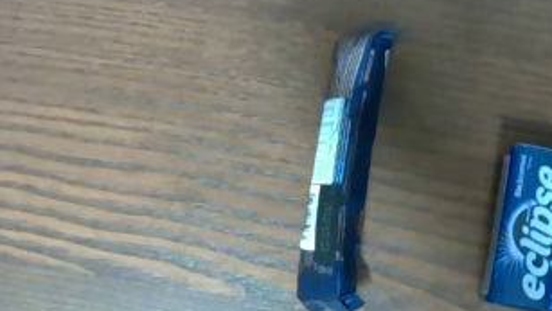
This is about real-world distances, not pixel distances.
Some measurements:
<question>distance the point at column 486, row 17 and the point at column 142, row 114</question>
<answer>18.9 cm</answer>
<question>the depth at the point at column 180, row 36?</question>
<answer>31.5 cm</answer>
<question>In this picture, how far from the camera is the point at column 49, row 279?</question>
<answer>29.7 cm</answer>
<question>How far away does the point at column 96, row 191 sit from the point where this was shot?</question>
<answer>30.3 cm</answer>
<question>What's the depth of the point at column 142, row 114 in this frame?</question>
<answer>30.9 cm</answer>
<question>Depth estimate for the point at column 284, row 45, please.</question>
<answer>31.0 cm</answer>
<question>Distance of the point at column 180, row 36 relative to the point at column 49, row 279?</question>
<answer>14.0 cm</answer>
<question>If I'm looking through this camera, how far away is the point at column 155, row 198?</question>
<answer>30.0 cm</answer>
